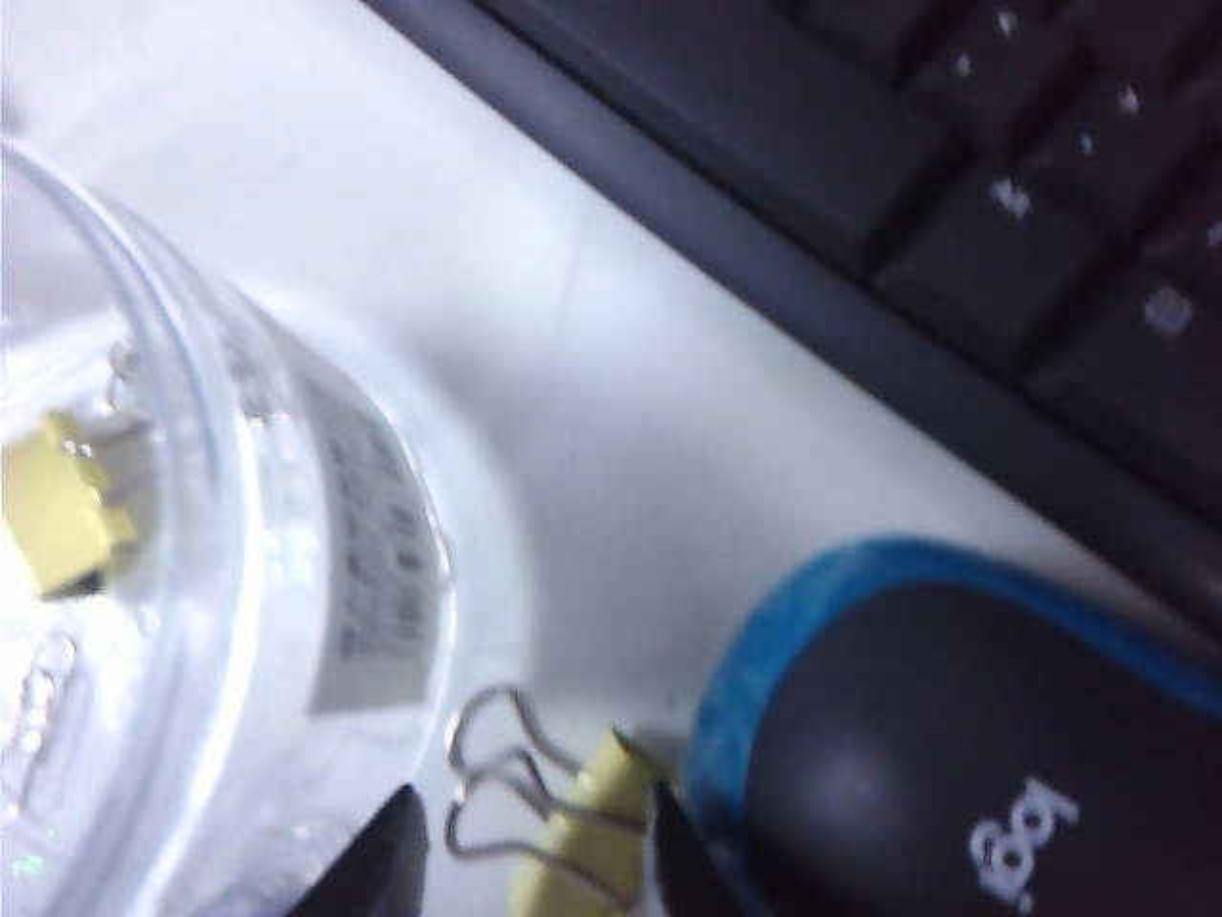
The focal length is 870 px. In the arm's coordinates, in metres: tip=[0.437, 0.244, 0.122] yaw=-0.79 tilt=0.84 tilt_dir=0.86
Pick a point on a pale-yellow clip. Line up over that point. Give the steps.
Pale-yellow clip: at (583, 841)
Going straight down, the gripper lands at: (582, 774)
Gap right in the picture ~ -0.001 m
Gap up in the picture ~ -0.009 m
Picture right, in the arm's axes = (cos(yaw), sin(yaw)) = (cos(-0.79), sin(-0.79)) = (0.704, -0.710)
Picture up, in the arm's axes = (-sin(yaw), cos(yaw)) = (0.710, 0.704)
Move = gap right * picture right + gap up * picture up = -0.001 * (0.704, -0.710) + (-0.009) * (0.710, 0.704) = (-0.007, -0.006) m
New position = tip + move = (0.437, 0.244) + (-0.007, -0.006) = (0.430, 0.238) m
Length of the move = sqrt((-0.007)**2 + (-0.006)**2) = 0.009 m
Lined up already (within 0.02 m)? 0.009 < 0.02, so yes
